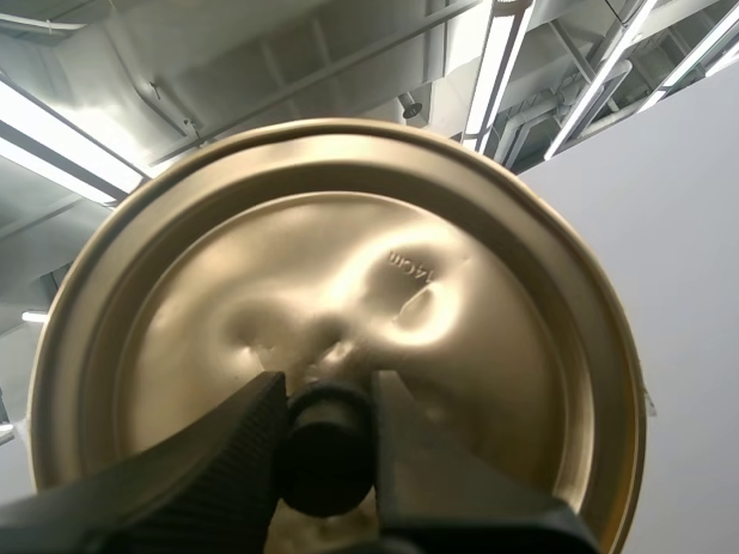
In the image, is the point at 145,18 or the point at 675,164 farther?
the point at 145,18

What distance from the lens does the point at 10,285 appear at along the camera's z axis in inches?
103.88

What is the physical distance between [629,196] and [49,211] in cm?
253.4

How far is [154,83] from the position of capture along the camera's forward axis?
1.862m

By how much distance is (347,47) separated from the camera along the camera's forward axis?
6.580 ft

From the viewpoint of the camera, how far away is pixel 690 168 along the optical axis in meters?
0.520

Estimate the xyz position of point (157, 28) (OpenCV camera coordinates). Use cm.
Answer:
(-76.4, -89.7, 166.8)

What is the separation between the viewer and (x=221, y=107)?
207.2 centimetres

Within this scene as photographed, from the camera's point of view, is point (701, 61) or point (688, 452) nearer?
point (688, 452)

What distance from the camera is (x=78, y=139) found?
1114mm

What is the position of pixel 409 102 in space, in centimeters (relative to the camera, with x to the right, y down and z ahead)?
(24.3, -105.8, 279.6)

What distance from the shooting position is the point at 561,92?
3.259 meters

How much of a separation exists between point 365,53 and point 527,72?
4.419 feet

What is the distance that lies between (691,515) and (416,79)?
2264 millimetres

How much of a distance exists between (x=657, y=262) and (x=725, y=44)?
318.7cm

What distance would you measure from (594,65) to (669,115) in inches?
103.95

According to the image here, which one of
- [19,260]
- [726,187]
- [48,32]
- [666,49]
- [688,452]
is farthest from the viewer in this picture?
[666,49]

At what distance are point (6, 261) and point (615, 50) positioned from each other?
348.5 centimetres

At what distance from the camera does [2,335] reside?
3014 millimetres

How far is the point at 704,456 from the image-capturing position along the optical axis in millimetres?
402

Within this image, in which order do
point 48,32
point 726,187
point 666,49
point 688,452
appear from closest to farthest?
point 688,452 < point 726,187 < point 48,32 < point 666,49

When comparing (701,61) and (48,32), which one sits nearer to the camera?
(48,32)

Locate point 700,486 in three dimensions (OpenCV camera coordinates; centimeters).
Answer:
(29.0, 18.4, 39.8)
